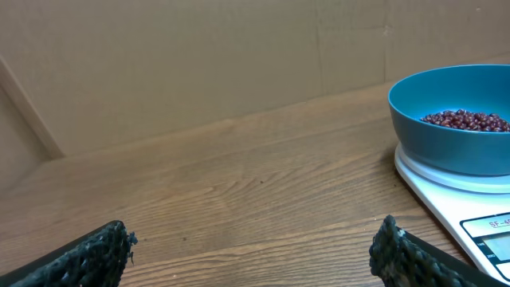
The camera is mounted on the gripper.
Please find the distance between the bowl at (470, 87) and the gripper's fingertips. Report lengths in cm. Round it. Leave out the unit. 38
Are my finger tips less than 50 cm off from the scale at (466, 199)? Yep.
